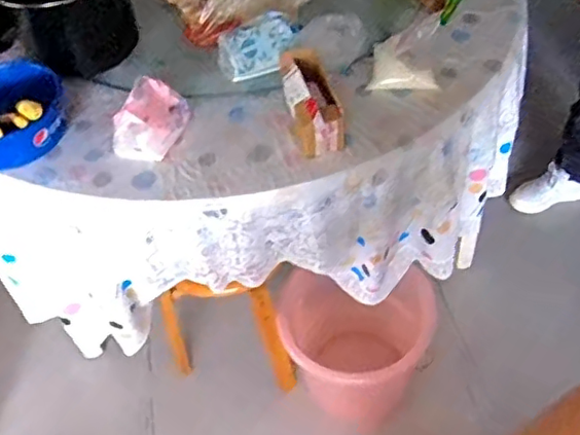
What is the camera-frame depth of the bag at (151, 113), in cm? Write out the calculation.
Edges: (169, 86), (121, 158)
Physical span parallel to the image plane ≈ 14.1 cm
Span in the image = sqrt((169 - 121)^2 + (158 - 86)^2) = 87 px
Focal length ≈ 610 px
Distance from the camera = focal length * physical span / span in the image = 610 * 14.1 / 87 = 98.9 cm
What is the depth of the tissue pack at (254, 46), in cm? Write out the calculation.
Edges: (219, 66), (300, 26)
Physical span parallel to the image plane ≈ 16.0 cm
Span in the image = sqrt((300 - 219)^2 + (66 - 26)^2) = 90 px
Distance from the camera = focal length * physical span / span in the image = 610 * 16.0 / 90 = 108.4 cm
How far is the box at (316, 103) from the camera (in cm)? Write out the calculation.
Edges: (298, 48), (325, 153)
Physical span parallel to the image plane ≈ 17.8 cm
Span in the image = sqrt((325 - 298)^2 + (153 - 48)^2) = 108 px
Distance from the camera = focal length * physical span / span in the image = 610 * 17.8 / 108 = 100.5 cm
